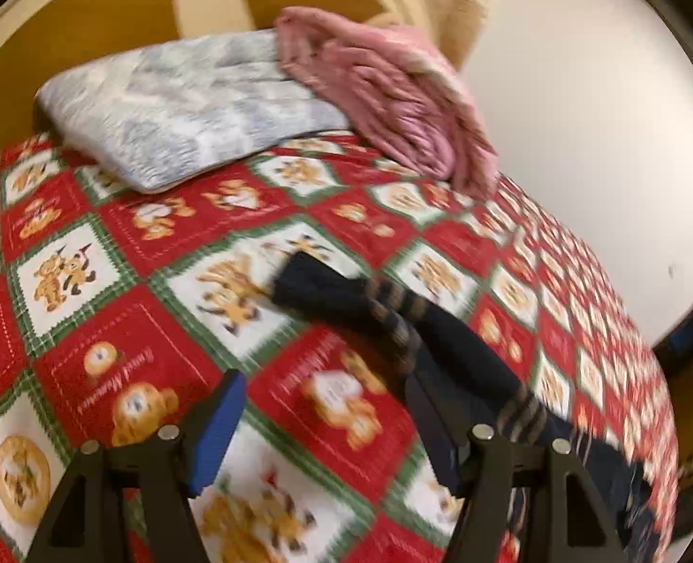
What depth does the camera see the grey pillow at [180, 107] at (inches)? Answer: Around 8.4in.
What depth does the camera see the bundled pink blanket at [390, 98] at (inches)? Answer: Around 15.6in.
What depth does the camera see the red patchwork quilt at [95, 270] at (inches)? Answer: Around 5.2in.
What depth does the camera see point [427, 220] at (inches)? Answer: Around 13.1in.
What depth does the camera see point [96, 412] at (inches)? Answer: Around 3.5in.
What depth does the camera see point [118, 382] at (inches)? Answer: Around 4.1in.
